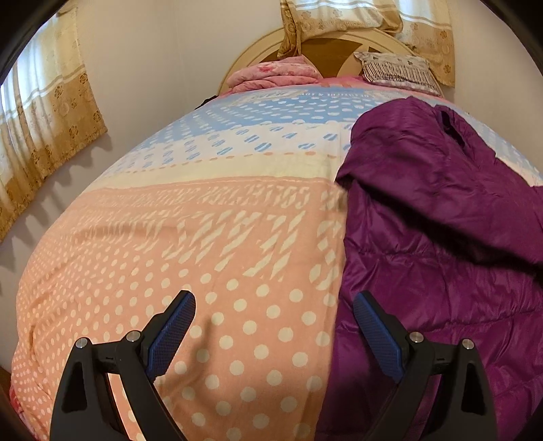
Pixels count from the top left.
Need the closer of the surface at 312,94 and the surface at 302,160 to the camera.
Of the surface at 312,94 and the surface at 302,160, the camera is closer to the surface at 302,160.
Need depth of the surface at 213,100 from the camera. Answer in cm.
The surface at 213,100 has a depth from the camera of 107.1 centimetres.
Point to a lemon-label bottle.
I can't find the lemon-label bottle in this picture.
